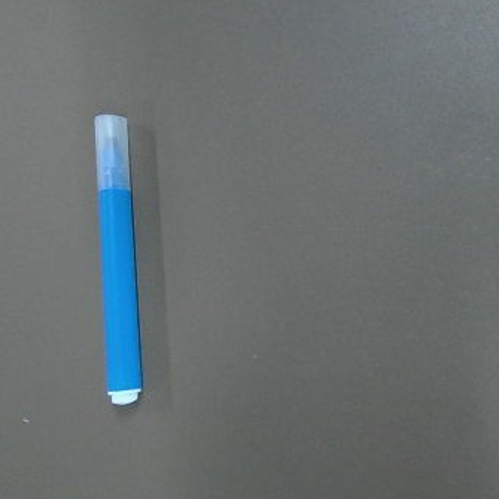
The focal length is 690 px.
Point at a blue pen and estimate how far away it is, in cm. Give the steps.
Position in the image: (118, 240)
Edge pixels: (110, 114), (125, 404)
Size in pixels = √((125 - 110)² + (404 - 114)²) = 290 px
Real size ≈ 13.5 cm
Depth = focal length × real size / size in pixels = 690 × 13.5 / 290 = 32.1 cm
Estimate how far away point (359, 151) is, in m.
0.311
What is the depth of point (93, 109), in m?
0.338
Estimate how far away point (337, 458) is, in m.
0.300
